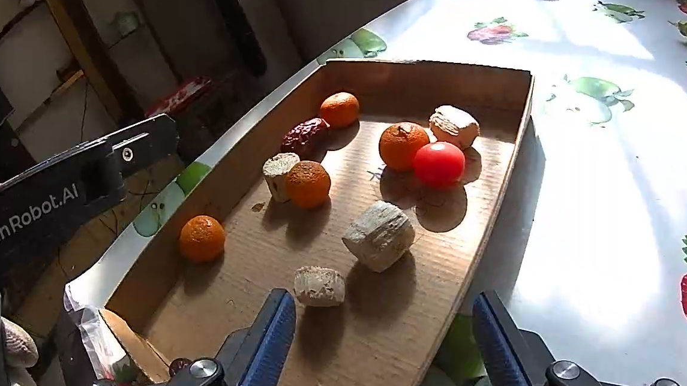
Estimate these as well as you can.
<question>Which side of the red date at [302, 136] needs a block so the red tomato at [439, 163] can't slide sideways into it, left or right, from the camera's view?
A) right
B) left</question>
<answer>A</answer>
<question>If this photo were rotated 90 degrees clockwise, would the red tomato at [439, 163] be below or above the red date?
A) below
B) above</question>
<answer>A</answer>
